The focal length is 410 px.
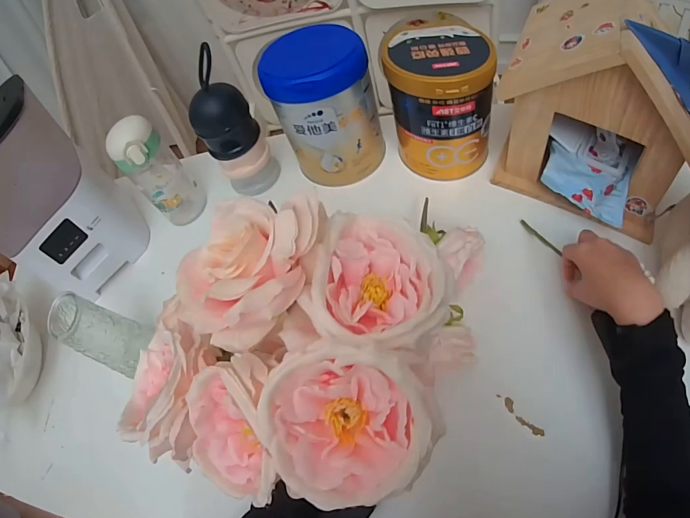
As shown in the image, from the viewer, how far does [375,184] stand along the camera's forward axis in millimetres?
561

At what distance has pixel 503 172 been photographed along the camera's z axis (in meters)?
0.50

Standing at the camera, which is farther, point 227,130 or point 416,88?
point 227,130

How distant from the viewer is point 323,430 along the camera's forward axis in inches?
6.77

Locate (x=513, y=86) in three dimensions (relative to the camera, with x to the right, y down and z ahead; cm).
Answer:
(17.2, -18.2, 37.2)

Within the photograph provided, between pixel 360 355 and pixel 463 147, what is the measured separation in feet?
1.30

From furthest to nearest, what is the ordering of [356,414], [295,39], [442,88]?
[295,39]
[442,88]
[356,414]

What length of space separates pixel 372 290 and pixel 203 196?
0.48 metres

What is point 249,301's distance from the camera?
16.6 centimetres

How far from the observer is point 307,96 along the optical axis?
0.41m

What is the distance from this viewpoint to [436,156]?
490 millimetres

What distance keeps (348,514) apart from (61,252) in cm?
49.0

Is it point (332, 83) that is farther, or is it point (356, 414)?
point (332, 83)

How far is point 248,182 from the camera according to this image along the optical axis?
0.57m

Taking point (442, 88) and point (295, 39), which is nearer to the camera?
point (442, 88)

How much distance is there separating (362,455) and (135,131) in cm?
45.7

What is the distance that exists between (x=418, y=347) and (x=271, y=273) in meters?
0.07

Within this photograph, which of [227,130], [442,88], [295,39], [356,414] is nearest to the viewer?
[356,414]

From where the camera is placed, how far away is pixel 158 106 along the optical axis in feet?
4.82

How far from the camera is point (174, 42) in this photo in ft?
4.70

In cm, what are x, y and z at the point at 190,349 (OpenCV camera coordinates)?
(-8.6, 4.9, 21.2)

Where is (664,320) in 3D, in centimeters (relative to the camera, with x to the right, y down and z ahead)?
(27.6, 4.7, 27.1)

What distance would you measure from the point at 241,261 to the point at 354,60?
0.33 metres
